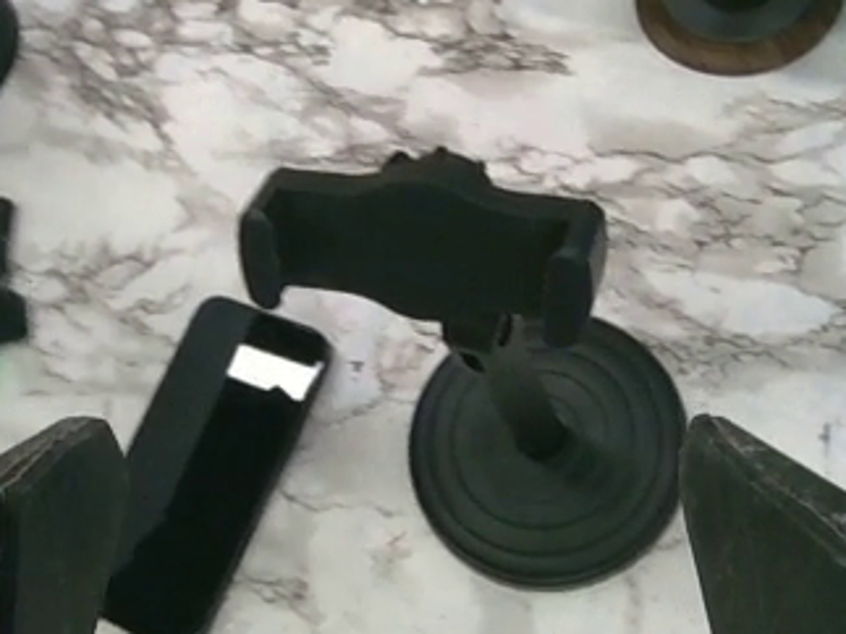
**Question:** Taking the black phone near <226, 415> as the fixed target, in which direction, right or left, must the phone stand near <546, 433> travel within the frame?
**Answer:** left

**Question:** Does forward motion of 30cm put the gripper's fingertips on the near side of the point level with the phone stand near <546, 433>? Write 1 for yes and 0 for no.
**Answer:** 0

